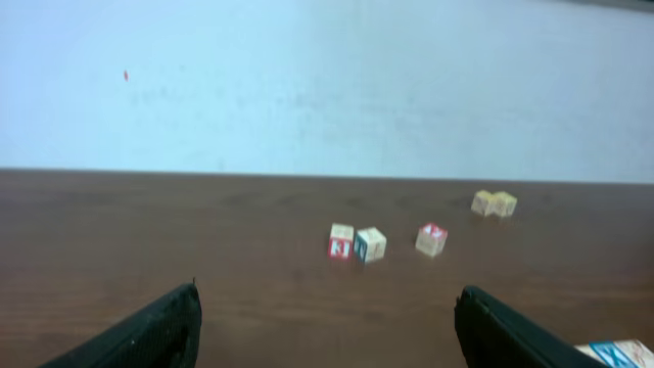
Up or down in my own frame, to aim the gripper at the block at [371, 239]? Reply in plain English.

For pointing at the block at [371, 239], the required vertical shift in the gripper frame is down.

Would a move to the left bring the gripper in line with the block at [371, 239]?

no

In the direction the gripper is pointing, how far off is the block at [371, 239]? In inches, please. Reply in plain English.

For the fingertips to be even with the block at [371, 239], the arm must advance 11.0 inches.

